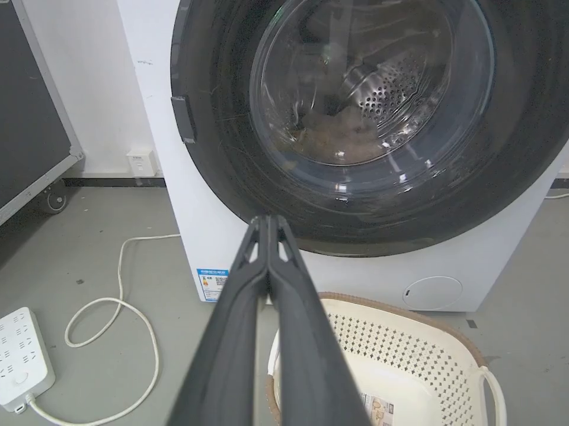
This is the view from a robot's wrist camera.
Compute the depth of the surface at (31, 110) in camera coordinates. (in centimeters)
85.5 cm
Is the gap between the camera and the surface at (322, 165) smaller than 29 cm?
no
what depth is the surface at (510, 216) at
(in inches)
19.0 in
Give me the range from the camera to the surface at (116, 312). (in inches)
27.4 in
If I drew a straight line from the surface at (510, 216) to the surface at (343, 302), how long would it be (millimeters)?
313 mm
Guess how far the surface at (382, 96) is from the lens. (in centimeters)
42.3 cm
